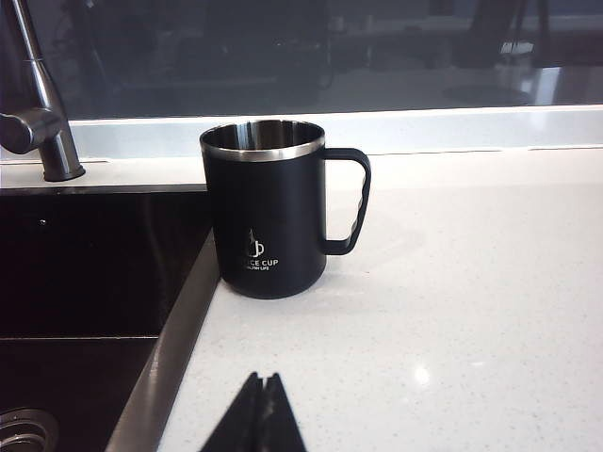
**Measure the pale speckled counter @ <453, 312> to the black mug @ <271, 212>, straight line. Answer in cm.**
13.6 cm

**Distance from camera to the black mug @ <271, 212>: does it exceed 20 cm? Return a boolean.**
True

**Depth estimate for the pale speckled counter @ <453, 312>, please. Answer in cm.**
28.1 cm

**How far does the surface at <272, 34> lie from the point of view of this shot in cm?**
55.4 cm

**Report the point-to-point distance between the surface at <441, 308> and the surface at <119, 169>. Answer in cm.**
45.8 cm

